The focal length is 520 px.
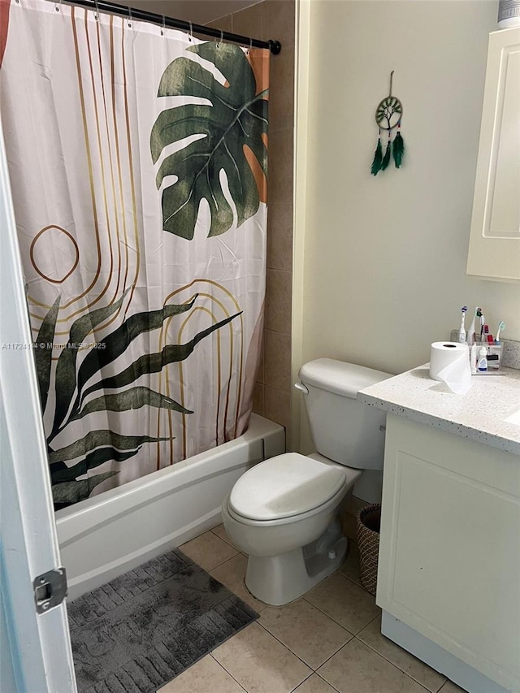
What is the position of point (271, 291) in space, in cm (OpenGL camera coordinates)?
(5, 25, -231)

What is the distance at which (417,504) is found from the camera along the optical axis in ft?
4.66

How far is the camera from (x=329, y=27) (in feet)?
6.29

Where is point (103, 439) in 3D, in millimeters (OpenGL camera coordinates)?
(-573, -342, -1902)

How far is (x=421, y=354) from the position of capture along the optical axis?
1.87m

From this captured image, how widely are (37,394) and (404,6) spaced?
1.73 meters

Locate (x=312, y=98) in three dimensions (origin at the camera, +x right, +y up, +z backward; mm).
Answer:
(206, 975, -2045)

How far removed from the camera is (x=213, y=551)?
2.08m

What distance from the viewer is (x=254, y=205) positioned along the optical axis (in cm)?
209

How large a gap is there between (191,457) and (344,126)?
1.43m

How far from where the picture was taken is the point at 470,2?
1.52m

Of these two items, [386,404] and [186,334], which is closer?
[386,404]

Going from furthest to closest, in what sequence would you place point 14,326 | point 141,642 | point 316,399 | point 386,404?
point 316,399
point 141,642
point 386,404
point 14,326

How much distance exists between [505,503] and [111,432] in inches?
52.0

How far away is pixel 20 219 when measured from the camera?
153 centimetres

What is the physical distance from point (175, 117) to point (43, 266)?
27.1 inches

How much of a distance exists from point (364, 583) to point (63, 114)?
1843 millimetres

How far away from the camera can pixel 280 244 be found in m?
2.22

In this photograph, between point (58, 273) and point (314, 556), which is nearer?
point (58, 273)

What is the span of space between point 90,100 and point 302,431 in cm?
157

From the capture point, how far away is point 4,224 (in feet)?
1.83

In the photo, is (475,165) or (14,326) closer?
(14,326)

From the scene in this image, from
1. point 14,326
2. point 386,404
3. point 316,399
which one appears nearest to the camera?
point 14,326
